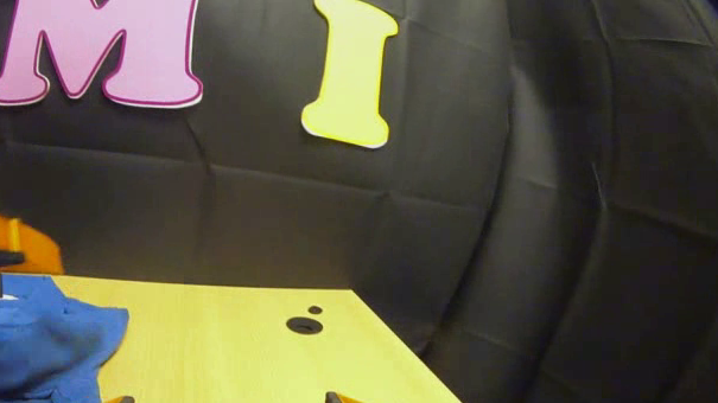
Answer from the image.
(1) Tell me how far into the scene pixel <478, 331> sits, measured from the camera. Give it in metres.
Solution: 0.811 m.
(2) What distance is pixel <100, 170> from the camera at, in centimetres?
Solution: 48.1 cm.
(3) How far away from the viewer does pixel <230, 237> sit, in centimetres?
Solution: 60.5 cm.
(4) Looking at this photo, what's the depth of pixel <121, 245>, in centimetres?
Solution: 52.6 cm.
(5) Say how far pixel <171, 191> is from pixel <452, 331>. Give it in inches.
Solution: 28.2 in.
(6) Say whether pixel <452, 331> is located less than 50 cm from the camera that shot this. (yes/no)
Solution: No.
